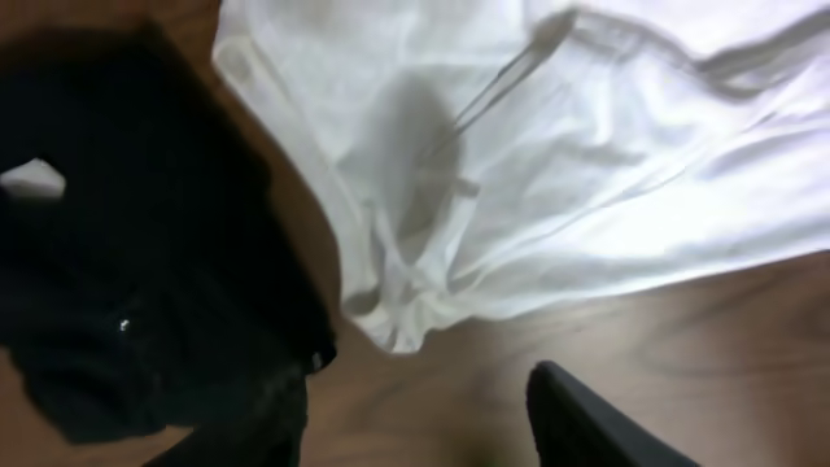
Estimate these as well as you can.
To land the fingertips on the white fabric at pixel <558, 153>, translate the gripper 7.3 centimeters to the right, 1.4 centimeters up and 14.2 centimeters forward.
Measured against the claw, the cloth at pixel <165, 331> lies left.
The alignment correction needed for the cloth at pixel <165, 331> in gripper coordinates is 13.3 centimeters to the left and 7.1 centimeters down.
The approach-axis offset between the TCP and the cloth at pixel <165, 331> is 10.5 centimeters.
